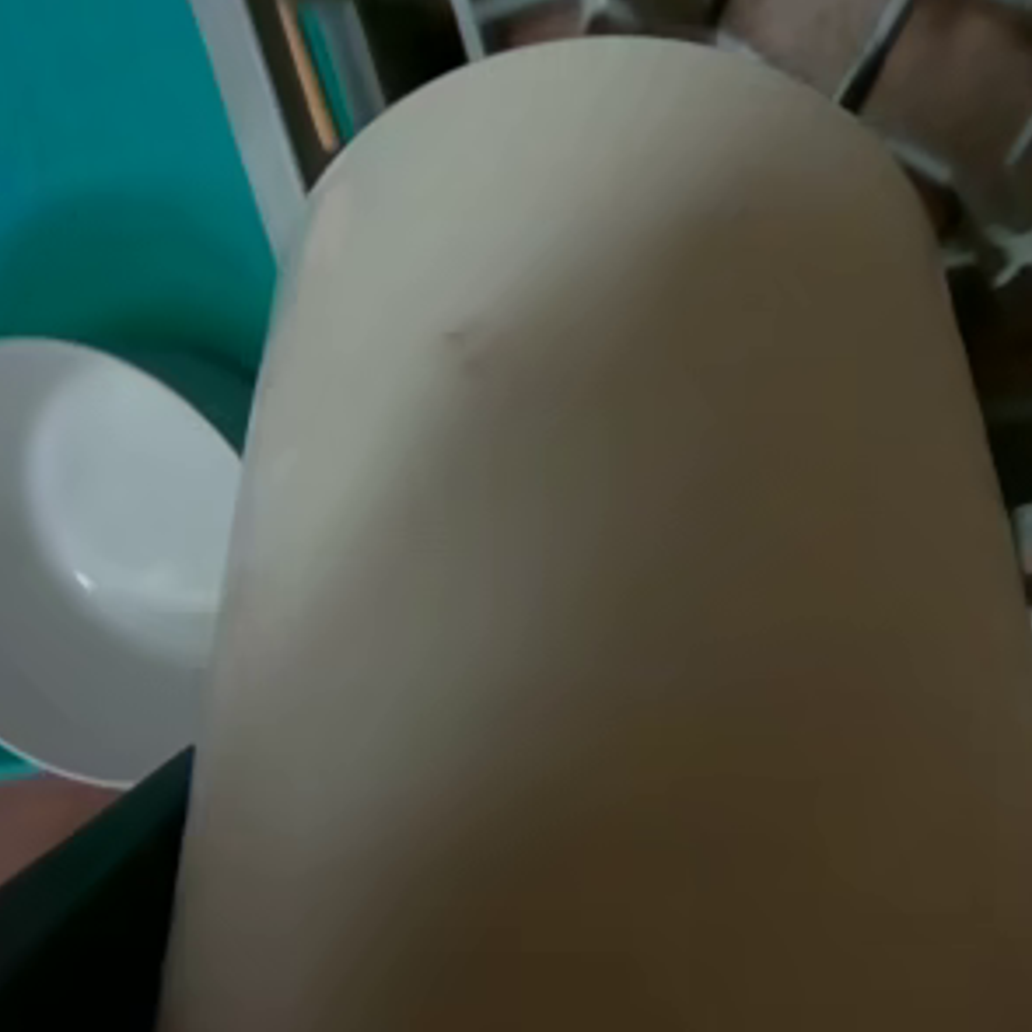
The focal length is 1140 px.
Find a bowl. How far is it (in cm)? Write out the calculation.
Pixel: (47, 474)
Edge pixels: (7, 743), (76, 346)
Apparent size = √((76 - 7)² + (743 - 346)²) = 403 px
Physical size ≈ 10.6 cm
Depth = focal length × physical size / apparent size = 1140 × 10.6 / 403 = 30.0 cm
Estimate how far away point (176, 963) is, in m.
0.073
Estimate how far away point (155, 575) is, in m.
0.325
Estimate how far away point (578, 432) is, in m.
0.073
